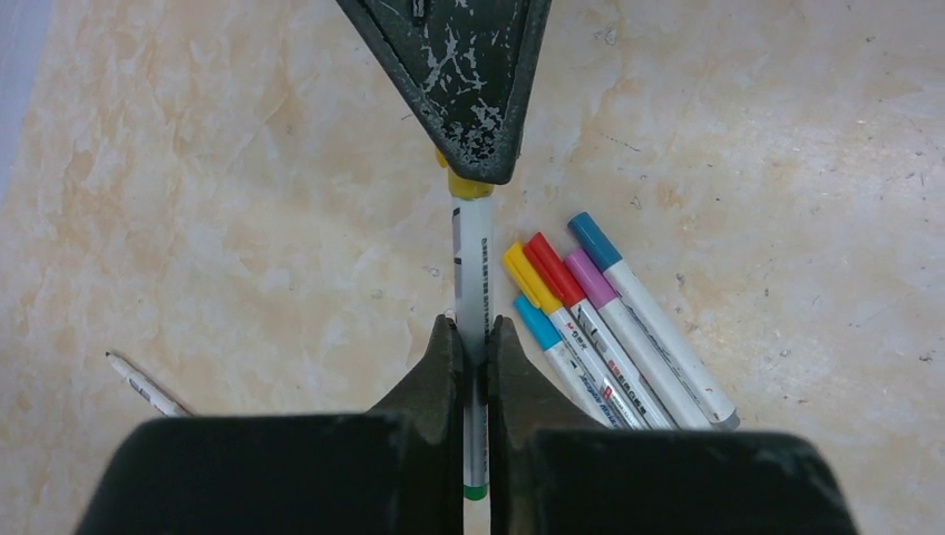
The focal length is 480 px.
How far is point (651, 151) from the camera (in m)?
0.237
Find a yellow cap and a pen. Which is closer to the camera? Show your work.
Yellow cap: at (533, 287), depth ≈ 24.4 cm
Pen: at (703, 389), depth ≈ 21.8 cm
Depths: 21.8 < 24.4
Closer: pen
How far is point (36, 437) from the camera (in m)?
0.387
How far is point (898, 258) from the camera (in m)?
0.204
